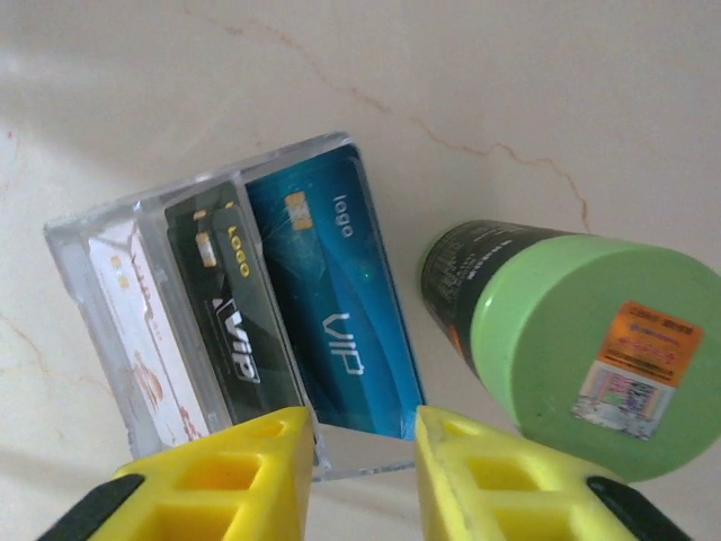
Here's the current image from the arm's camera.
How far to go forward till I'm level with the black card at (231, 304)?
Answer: 5.4 cm
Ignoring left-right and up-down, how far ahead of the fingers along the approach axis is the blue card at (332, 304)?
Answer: 4.4 cm
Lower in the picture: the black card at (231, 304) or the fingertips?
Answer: The fingertips
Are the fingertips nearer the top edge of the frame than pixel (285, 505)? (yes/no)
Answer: Yes
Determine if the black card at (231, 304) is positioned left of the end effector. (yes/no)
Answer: Yes
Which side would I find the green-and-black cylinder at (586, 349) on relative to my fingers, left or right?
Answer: Right
